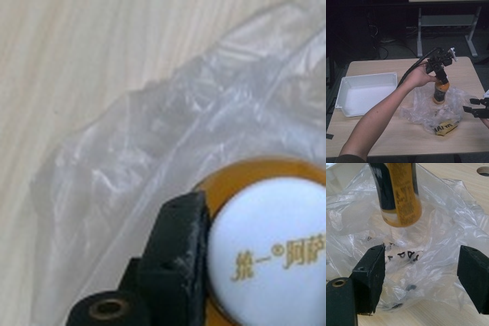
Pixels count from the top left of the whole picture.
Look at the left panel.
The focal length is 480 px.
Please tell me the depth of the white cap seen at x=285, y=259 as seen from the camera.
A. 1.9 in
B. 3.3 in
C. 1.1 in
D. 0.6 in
B
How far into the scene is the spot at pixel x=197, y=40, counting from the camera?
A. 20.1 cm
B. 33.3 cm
B
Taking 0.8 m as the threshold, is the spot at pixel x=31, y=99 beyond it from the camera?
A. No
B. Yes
A
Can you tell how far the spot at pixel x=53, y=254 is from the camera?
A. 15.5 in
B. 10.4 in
B
